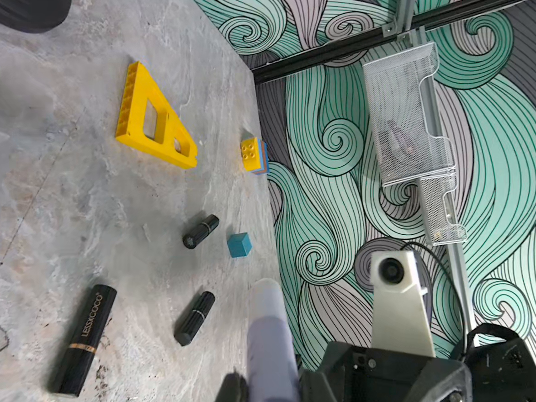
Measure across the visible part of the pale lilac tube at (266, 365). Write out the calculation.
Physical size ≈ 1.3 cm
Endpoints: (247, 368), (295, 363)
Apparent size = √((295 − 247)² + (368 − 363)²) = 48 px
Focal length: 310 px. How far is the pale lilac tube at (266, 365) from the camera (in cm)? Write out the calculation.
Distance = focal length × physical size ÷ apparent size = 310 × 1.3 ÷ 48 = 8.4 cm
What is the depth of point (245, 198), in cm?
63.6
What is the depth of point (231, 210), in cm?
56.2
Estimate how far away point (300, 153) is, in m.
0.848
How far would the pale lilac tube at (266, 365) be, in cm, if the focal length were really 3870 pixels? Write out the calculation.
Distance = focal length × physical size ÷ apparent size = 3870 × 1.3 ÷ 48 = 104.8 cm
